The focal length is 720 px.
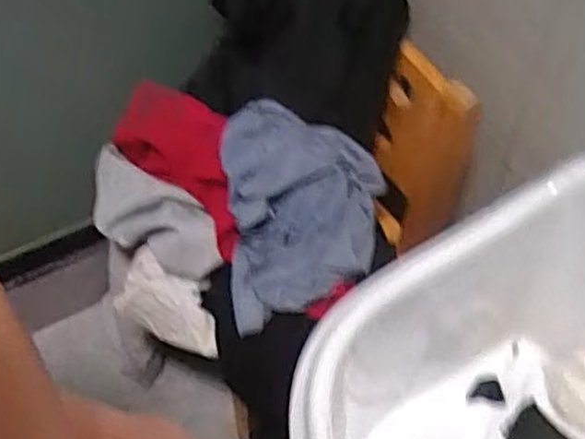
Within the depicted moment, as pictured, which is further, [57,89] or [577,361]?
[57,89]

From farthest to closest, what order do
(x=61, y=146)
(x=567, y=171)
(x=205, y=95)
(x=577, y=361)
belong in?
(x=61, y=146), (x=205, y=95), (x=577, y=361), (x=567, y=171)

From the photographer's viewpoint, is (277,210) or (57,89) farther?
(57,89)

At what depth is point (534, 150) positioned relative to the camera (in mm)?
742

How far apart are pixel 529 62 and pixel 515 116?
6.6cm

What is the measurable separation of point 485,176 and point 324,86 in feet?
0.667

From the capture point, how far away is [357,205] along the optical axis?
0.764 metres

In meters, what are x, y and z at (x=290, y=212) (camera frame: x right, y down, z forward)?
(-0.002, -0.007, 0.742)

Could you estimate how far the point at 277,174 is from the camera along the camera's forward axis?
0.746 metres

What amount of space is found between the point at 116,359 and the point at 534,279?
2.017 feet

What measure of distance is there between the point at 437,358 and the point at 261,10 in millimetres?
422

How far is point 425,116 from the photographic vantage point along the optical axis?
730mm

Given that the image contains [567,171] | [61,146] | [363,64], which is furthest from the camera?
[61,146]

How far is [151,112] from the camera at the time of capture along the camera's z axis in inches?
32.61

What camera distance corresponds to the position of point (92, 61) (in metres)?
0.891

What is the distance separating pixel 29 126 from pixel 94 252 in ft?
0.620

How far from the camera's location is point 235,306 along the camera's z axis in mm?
725

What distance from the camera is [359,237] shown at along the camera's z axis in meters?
0.759

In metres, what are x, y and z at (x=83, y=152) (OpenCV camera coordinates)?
(-0.283, -0.090, 0.980)

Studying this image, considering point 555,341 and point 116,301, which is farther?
point 116,301

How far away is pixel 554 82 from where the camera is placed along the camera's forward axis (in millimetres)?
684

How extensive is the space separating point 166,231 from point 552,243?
391 millimetres

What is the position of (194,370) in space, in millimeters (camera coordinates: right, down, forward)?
(-139, 214, 1029)
